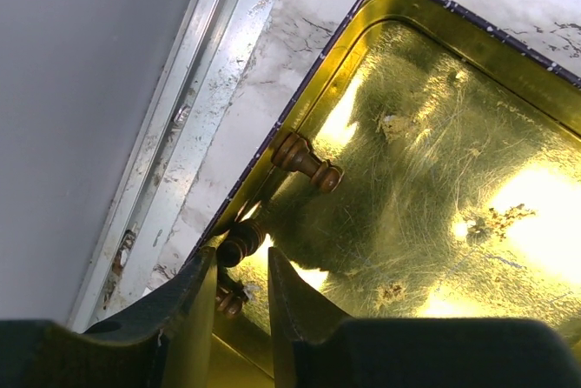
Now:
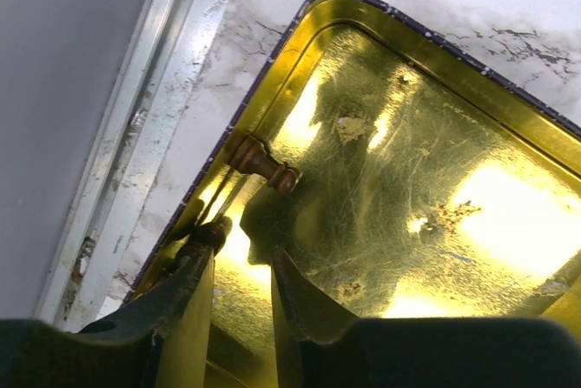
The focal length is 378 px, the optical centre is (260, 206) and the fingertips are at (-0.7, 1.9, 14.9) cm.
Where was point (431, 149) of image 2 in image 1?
[482, 149]
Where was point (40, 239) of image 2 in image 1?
[82, 230]
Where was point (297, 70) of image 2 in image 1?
[343, 66]
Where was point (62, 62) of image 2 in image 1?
[112, 59]
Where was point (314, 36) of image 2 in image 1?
[362, 32]
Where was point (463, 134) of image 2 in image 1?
[518, 134]
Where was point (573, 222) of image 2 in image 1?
out of view
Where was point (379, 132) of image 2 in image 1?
[427, 131]
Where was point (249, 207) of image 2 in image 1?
[290, 204]
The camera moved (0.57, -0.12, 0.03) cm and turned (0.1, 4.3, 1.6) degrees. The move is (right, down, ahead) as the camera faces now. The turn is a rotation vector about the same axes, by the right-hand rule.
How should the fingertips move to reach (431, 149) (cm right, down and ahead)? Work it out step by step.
In image 1: (482, 149)
Lens distortion: small, but the shift is too small to rely on once the turn is undone
Depth ≈ 15.3 cm
Right of the camera = (x - centre x) * depth / focal length = (431 - 260) * 15.3 / 378 = 6.9 cm
Down from the camera = (y - centre y) * depth / focal length = (149 - 206) * 15.3 / 378 = -2.3 cm
From the fingertips = (right, down, depth) - fingertips = (6.9, -2.3, 15.3) - (-0.7, 1.9, 14.9) = (7.6, -4.2, 0.4) cm
Between the fingers? no
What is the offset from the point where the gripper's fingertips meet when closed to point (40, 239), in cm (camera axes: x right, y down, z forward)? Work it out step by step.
In image 1: (82, 230)
Lens distortion: small
With the camera's turn undone = (82, 230) rotated by (-0.1, -4.3, -1.6) degrees = (47, 237)
Parallax in x = 47 - 40 = 7 px, too small to triangulate
Depth ≈ 22.8 cm
Right of the camera = (x - centre x) * depth / focal length = (40 - 260) * 22.8 / 378 = -13.3 cm
Down from the camera = (y - centre y) * depth / focal length = (239 - 206) * 22.8 / 378 = 2.0 cm
From the fingertips = (right, down, depth) - fingertips = (-13.3, 2.0, 22.8) - (-0.7, 1.9, 14.9) = (-12.6, 0.1, 7.9) cm
Between the fingers? no
